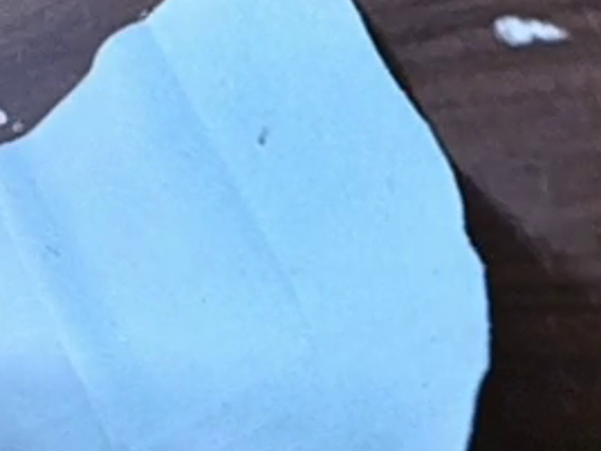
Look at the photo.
By my estimate, the point at (532,380) is 3.9 inches from the camera.
From the viewpoint of this photo, the point at (108,306) is 5.2 inches away.
Of the two, the point at (402,133) and the point at (25,75), the farther is the point at (25,75).
The point at (328,54) sits 4.2 inches from the camera.
Looking through the camera, the point at (30,10) is about 5.5 inches away.
